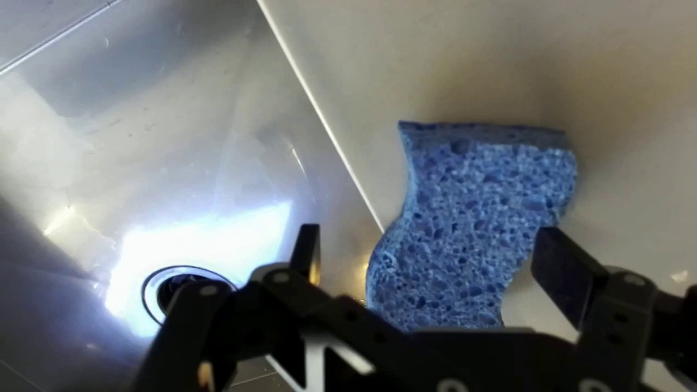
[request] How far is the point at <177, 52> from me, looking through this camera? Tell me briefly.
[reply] I'd estimate 30.8 cm.
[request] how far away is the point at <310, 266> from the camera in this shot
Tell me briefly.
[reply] Roughly 12.7 cm.
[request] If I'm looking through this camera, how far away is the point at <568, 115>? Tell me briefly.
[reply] The depth is 15.8 cm.
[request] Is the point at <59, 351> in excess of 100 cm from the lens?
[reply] no
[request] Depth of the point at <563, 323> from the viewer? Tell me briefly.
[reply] About 21.5 cm.
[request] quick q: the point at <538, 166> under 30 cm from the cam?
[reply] yes
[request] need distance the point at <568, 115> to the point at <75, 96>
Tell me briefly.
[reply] About 35.8 cm.
